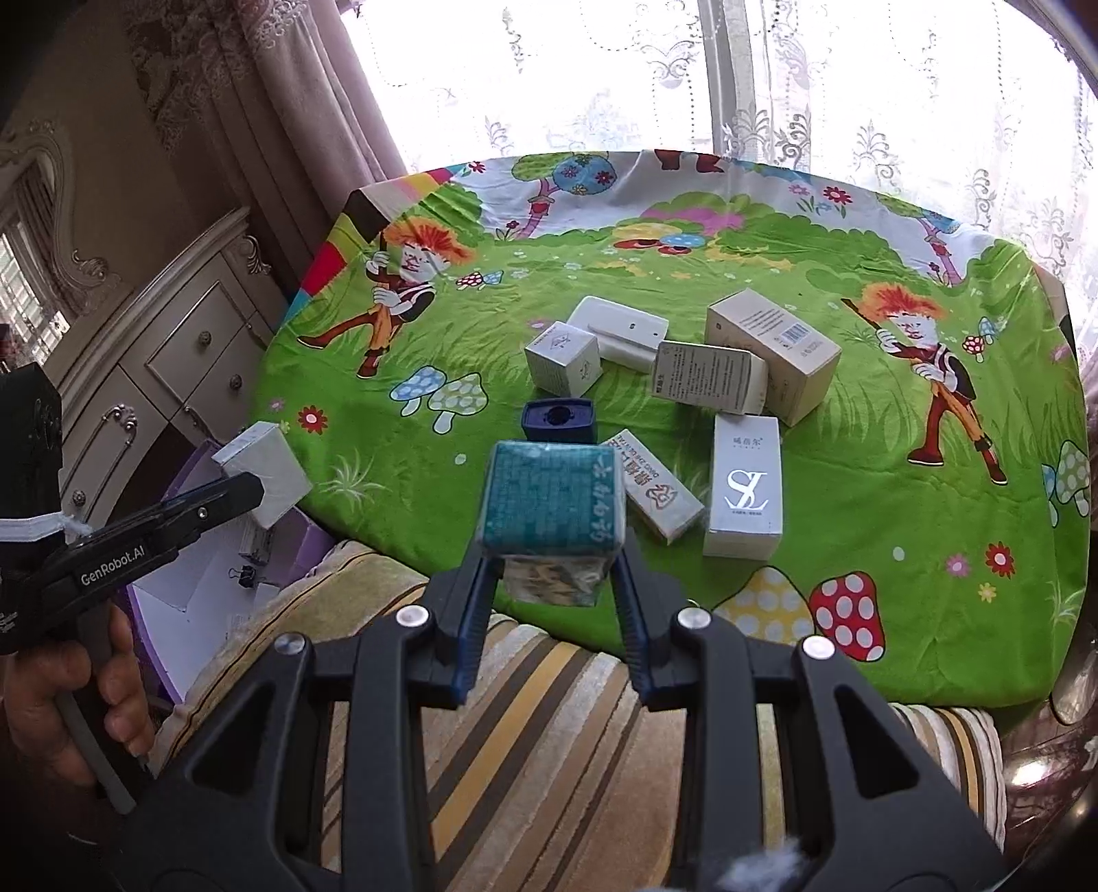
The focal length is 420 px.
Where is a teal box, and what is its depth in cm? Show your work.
Pixel: (554, 499)
Endpoints: (483, 498), (624, 500)
Size in pixels = √((624 − 483)² + (500 − 498)²) = 141 px
Physical size ≈ 3.0 cm
Depth = focal length × physical size ÷ size in pixels = 420 × 3.0 ÷ 141 = 8.9 cm
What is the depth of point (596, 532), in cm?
8.2
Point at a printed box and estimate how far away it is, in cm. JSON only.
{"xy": [745, 509], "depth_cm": 20.6}
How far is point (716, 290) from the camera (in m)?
0.389
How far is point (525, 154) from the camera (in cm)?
64.2
